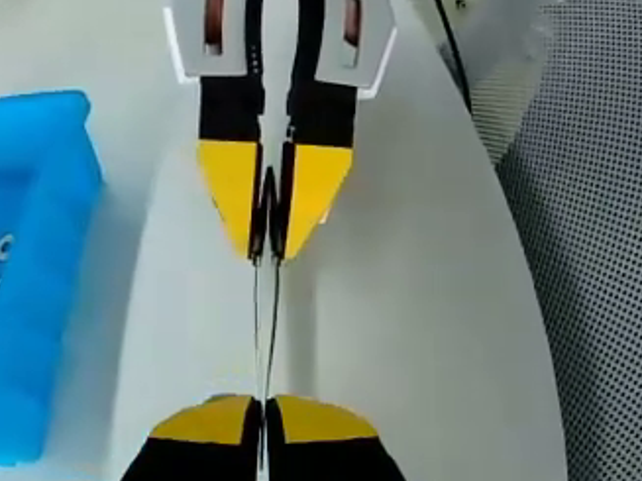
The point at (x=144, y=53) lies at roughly 26 cm from the camera.
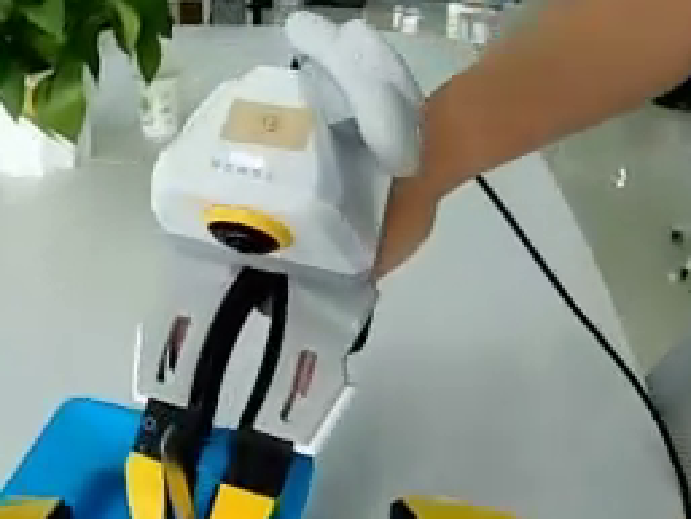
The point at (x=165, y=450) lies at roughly 19 cm from the camera.
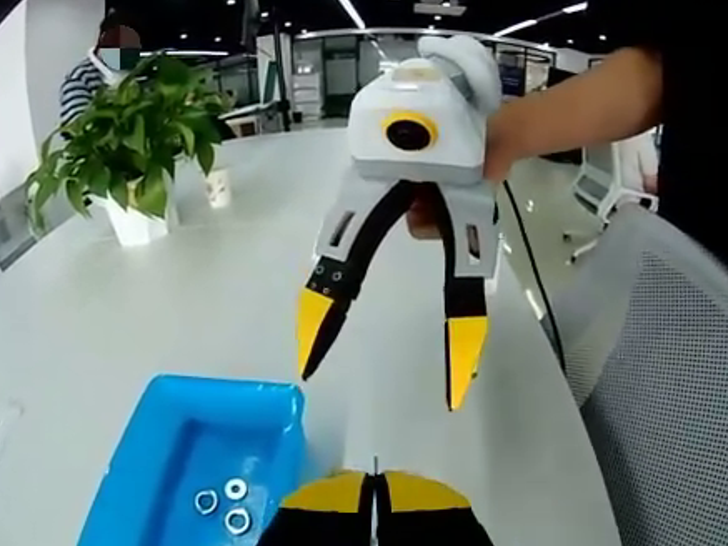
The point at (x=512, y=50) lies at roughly 464 cm from the camera.
